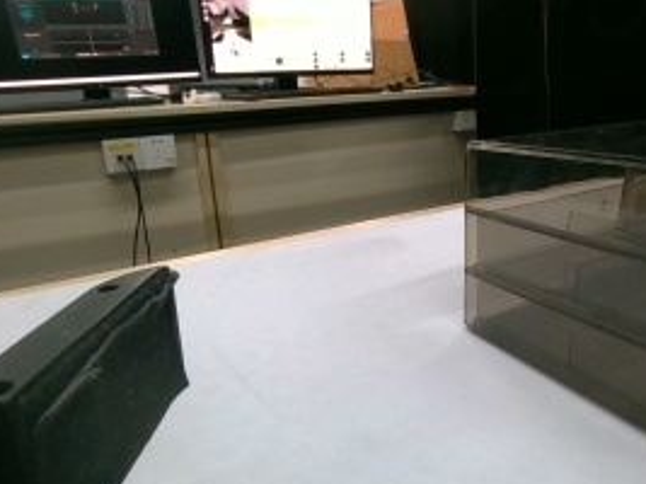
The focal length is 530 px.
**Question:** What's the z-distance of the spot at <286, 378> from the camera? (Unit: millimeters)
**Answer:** 275 mm

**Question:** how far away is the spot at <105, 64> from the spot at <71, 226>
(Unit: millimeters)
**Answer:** 350 mm

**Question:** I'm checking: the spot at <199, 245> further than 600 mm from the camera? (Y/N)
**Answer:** Y

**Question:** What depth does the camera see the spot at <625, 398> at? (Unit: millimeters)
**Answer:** 220 mm

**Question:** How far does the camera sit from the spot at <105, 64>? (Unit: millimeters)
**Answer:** 1168 mm

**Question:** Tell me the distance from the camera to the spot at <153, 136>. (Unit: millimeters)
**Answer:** 1144 mm

